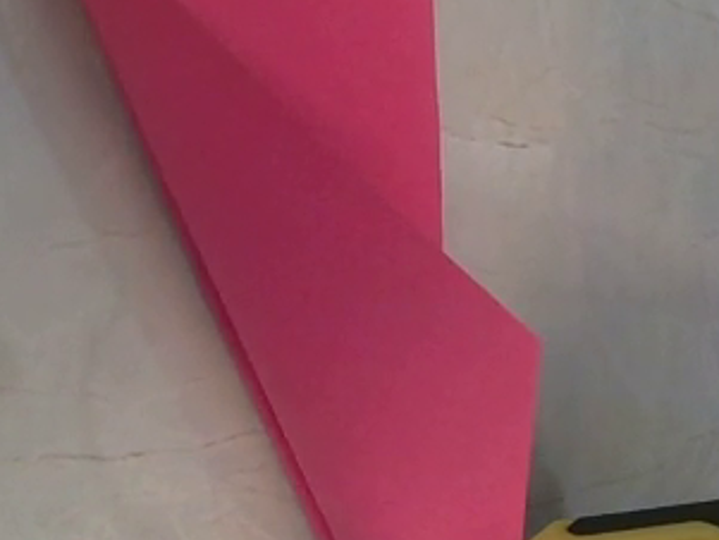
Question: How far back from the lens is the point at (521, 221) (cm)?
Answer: 20.4 centimetres, roughly.

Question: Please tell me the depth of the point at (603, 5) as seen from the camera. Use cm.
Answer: It's roughly 21.6 centimetres from the lens.

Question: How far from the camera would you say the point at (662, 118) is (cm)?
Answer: The camera is 23.7 centimetres from the point at (662, 118).

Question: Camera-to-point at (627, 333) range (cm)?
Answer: Depth: 23.4 centimetres.

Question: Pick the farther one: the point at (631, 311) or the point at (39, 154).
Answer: Looks like the point at (631, 311).

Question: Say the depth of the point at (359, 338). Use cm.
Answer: The camera is 14.2 centimetres from the point at (359, 338).

